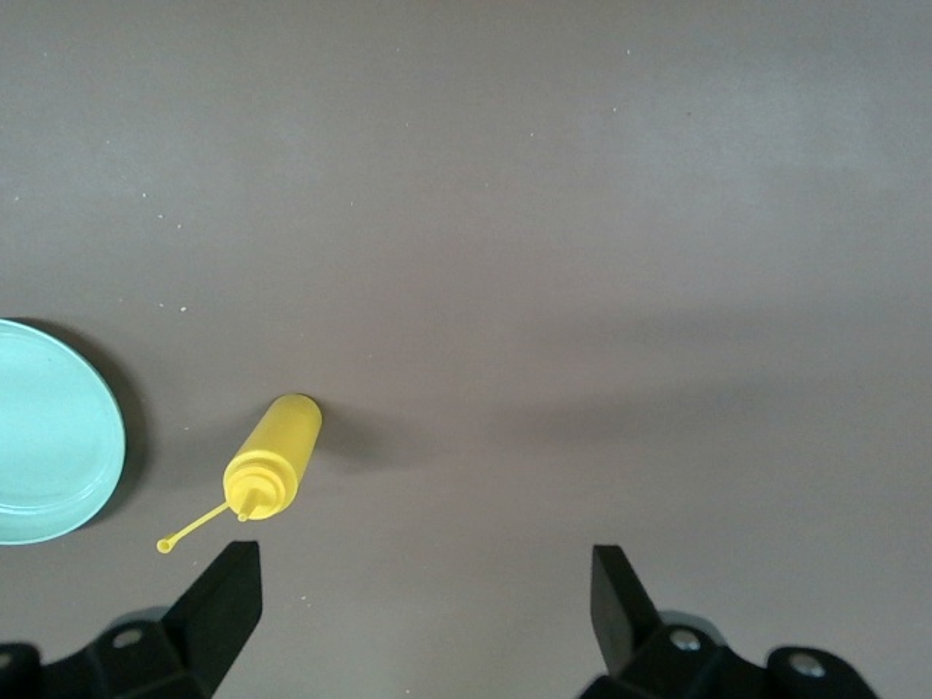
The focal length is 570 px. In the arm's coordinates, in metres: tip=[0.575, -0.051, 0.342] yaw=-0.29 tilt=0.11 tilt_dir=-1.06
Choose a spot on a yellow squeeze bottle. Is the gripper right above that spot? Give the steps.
Yellow squeeze bottle: pixel (264, 474)
Going straight down, the gripper lands at: (423, 346)
Error right in the image ≈ -0.105 m
Error up in the image ≈ -0.055 m
Image right, in the arm's axes = (cos(yaw), sin(yaw)) = (cos(-0.29), sin(-0.29)) = (0.958, -0.286)
Image up, in the arm's axes = (-sin(yaw), cos(yaw)) = (0.286, 0.958)
Move = error right × image right + error up × image up = -0.105 × (0.958, -0.286) + (-0.055) × (0.286, 0.958) = (-0.116, -0.023) m
Target = tip + move = (0.575, -0.051) + (-0.116, -0.023) = (0.459, -0.074) m
Length of the move = √((-0.116)² + (-0.023)²) = 0.118 m
Lined up (within 0.02 m)? 0.118 ≥ 0.02, so no
